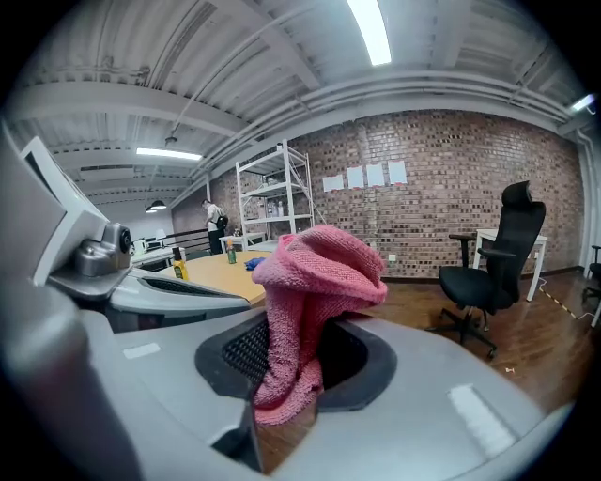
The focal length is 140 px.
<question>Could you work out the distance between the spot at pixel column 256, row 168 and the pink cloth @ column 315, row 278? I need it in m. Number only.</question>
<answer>2.47</answer>
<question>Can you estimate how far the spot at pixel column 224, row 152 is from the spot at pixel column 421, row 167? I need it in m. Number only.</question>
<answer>3.51</answer>
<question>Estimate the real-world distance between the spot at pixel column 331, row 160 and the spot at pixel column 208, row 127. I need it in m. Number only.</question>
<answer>2.06</answer>
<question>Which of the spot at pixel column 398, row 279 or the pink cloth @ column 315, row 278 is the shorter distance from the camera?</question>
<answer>pink cloth @ column 315, row 278</answer>
